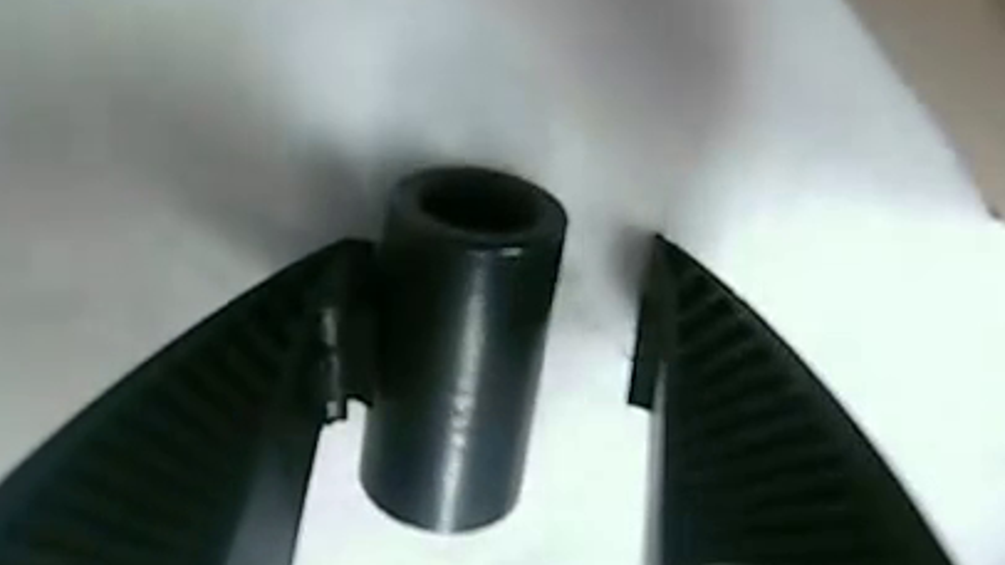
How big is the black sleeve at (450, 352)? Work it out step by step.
Actual span ≈ 4.3 cm
Opposite edges: (418, 527), (484, 168)
Span in pixels = √((484 − 418)² + (527 − 168)²) = 365 px
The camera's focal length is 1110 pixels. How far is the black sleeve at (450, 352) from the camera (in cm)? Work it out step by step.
Distance = focal length × actual span ÷ span in pixels = 1110 × 4.3 ÷ 365 = 13.1 cm
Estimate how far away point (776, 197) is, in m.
0.128
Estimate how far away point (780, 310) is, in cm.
13.5
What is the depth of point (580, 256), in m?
0.132
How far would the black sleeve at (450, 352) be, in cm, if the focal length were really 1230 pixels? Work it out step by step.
Distance = focal length × actual span ÷ span in pixels = 1230 × 4.3 ÷ 365 = 14.5 cm
